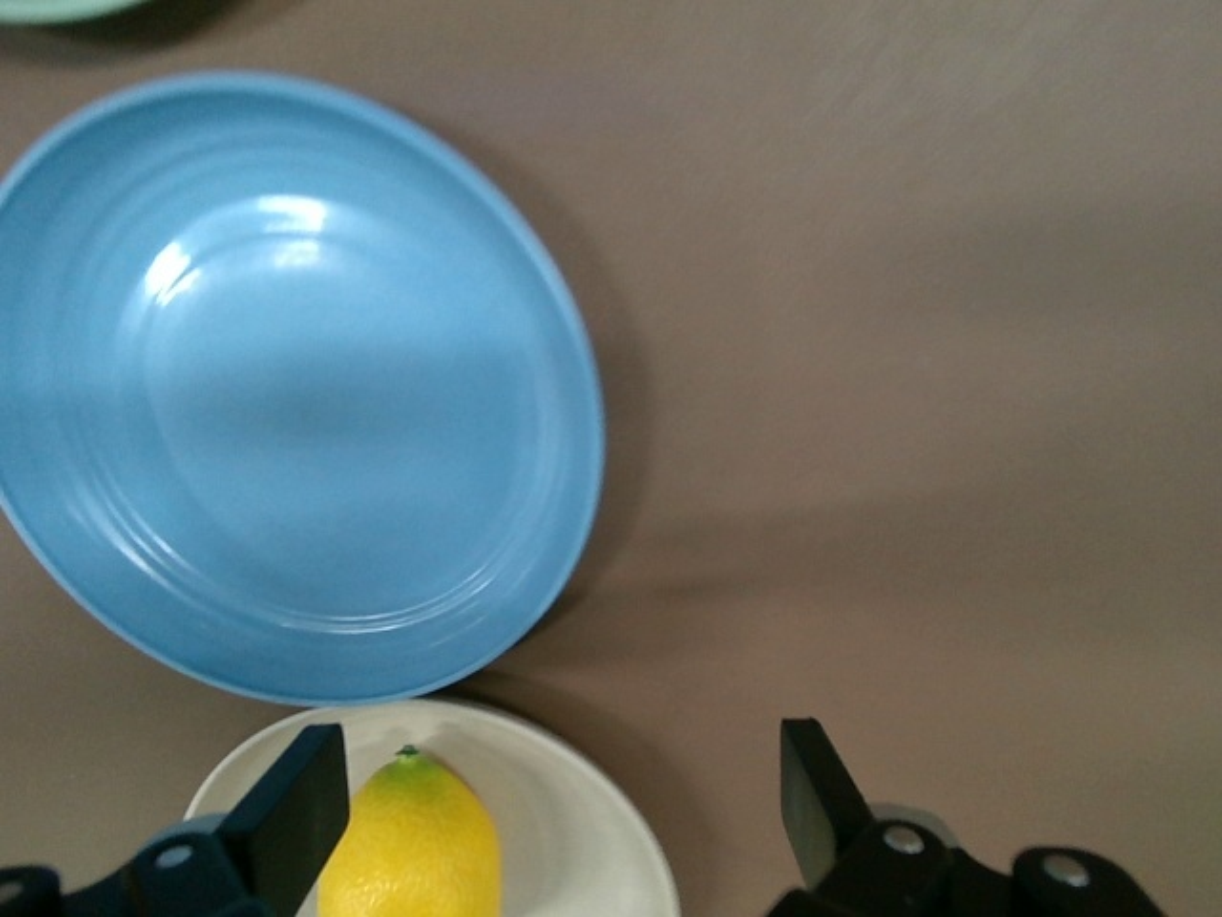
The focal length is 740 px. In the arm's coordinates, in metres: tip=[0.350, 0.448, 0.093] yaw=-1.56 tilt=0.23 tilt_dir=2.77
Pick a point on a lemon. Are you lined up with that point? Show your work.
Lemon: pixel (417, 851)
Where the gripper would land: (605, 542)
Offset right in the picture: about -0.061 m
Offset up in the picture: about -0.092 m
Picture right, in the arm's axes = (cos(yaw), sin(yaw)) = (cos(-1.56), sin(-1.56)) = (0.011, -1.000)
Picture up, in the arm's axes = (-sin(yaw), cos(yaw)) = (1.000, 0.011)
Move = offset right * picture right + offset up * picture up = -0.061 * (0.011, -1.000) + (-0.092) * (1.000, 0.011) = (-0.093, 0.060) m
Goal = tip + move = (0.350, 0.448) + (-0.093, 0.060) = (0.257, 0.508) m
Length of the move = sqrt((-0.093)^2 + 0.060^2) = 0.111 m
Lined up (within 0.02 m)? 0.111 >= 0.02, so no
